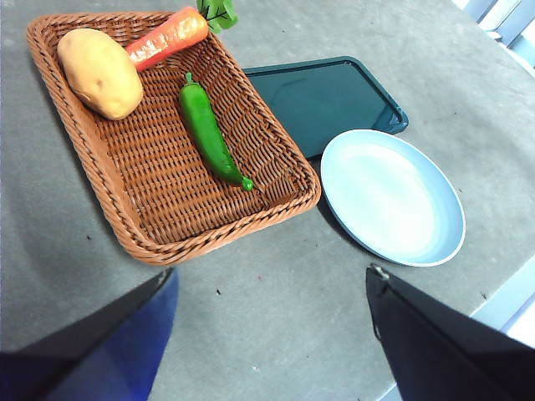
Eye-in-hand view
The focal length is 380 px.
Question: If someone said the potato is to the right of the pepper near (x=201, y=123) in this photo, would they be wrong?
Answer: Yes.

Question: Turning the camera which way, right or left, would succeed in moving the plate near (x=389, y=195) toward the centre of the frame?
Answer: Right.

Question: To centre the potato, which direction would be productive to pan, right or left?
Answer: Left.

Question: To move the wicker basket near (x=170, y=212) closer to the middle of the picture, which way would it have to go, left or right?
Answer: Right.

